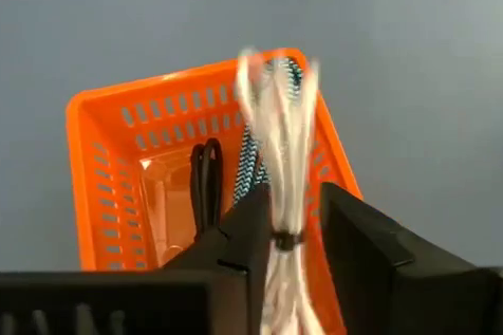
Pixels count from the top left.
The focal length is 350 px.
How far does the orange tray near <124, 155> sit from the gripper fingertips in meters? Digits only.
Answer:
0.108
